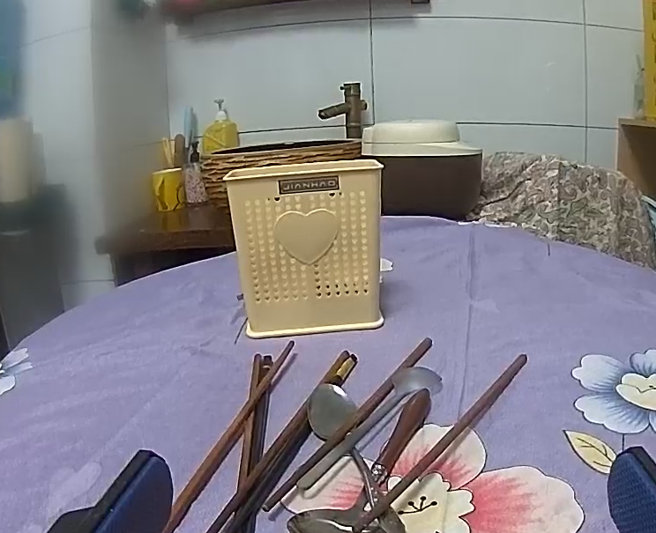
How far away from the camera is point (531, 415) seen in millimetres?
347

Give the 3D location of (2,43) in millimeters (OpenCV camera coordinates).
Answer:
(-743, -504, 985)

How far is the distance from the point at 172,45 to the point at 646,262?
136.6 cm

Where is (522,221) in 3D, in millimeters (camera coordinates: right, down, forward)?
(368, -89, 985)

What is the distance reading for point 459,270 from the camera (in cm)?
66.3

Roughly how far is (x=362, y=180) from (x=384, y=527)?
1.007ft

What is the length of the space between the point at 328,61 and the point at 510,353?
1.178 m

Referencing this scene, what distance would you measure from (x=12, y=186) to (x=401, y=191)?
0.781 metres

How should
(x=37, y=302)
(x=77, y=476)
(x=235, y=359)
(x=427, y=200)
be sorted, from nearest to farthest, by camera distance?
(x=77, y=476), (x=235, y=359), (x=427, y=200), (x=37, y=302)

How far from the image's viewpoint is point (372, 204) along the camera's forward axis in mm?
484

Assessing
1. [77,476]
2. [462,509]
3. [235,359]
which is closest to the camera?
[462,509]

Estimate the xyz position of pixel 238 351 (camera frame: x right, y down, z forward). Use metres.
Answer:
(-0.082, 0.076, 0.487)

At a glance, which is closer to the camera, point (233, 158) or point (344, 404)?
point (344, 404)

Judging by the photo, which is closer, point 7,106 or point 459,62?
point 7,106

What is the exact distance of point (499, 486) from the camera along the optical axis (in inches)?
10.98

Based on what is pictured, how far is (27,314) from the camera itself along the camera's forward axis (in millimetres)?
1095

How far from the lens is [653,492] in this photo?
0.079 m

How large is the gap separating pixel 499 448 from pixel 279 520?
0.473ft

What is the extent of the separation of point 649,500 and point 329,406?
11.53 inches

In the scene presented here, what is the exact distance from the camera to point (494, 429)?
1.104 feet

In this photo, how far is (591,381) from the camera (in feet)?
1.236

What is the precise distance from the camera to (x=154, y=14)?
1.362m

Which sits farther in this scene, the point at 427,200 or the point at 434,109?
the point at 434,109
